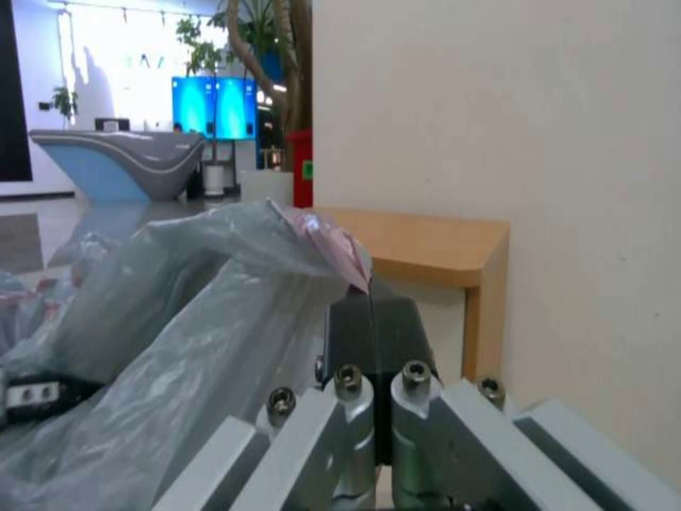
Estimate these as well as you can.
Question: Please compute the straight-line distance between the point at (656,424) and the point at (645,355). In mm, please. Answer in JSON.
Answer: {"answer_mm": 91}

Question: If I'm looking through this camera, how far away is the point at (582,93), in mm? Answer in JSON.
Answer: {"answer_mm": 546}

Question: what depth is the point at (598,257) at
In mm, please. Answer in JSON.
Answer: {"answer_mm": 567}

Question: Give the depth of the point at (601,96) relative to the camera. In mm, please. Answer in JSON.
Answer: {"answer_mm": 535}

Question: Taking depth into account, what's the distance between the point at (481,273) and the point at (598,257), in mm? Answer in JSON.
Answer: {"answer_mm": 389}

Question: The point at (481,273) is it farther from camera than the point at (638,309)? Answer in JSON.
Answer: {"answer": false}

